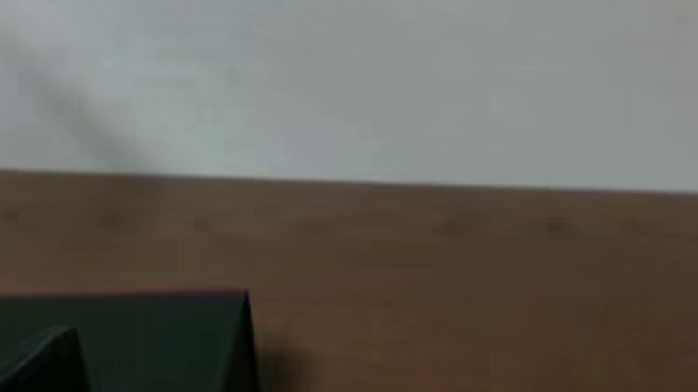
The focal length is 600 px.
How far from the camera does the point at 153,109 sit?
2.137 ft

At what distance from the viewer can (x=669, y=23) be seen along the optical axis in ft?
1.73

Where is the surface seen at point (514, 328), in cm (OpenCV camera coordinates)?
(11.6, 9.2, 42.1)

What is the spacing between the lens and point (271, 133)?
0.64 m

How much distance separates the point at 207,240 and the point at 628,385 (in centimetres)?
36.1

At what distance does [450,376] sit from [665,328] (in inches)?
6.31

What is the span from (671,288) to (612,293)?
0.05 m

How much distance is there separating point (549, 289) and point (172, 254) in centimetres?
31.7

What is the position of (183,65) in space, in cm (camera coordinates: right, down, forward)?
(-17.3, -13.7, 62.3)

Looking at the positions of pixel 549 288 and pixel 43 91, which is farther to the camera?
pixel 43 91

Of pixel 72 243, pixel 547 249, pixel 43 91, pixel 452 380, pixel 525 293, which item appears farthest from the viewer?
pixel 43 91

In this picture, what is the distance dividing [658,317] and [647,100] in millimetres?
236

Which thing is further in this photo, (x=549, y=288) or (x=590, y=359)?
(x=549, y=288)

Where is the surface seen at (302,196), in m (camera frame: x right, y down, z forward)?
(-0.047, -0.001, 0.621)

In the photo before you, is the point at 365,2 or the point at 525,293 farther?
the point at 365,2

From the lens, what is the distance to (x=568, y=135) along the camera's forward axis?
23.17 inches

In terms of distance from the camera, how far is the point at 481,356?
39.7 centimetres

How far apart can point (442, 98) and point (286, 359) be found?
0.31m

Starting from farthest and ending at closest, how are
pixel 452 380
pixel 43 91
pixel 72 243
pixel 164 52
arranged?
1. pixel 43 91
2. pixel 164 52
3. pixel 72 243
4. pixel 452 380

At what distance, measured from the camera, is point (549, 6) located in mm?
538

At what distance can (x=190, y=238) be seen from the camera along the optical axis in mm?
552

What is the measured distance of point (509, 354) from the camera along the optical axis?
39.8 cm

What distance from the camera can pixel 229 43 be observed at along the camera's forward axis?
0.60m
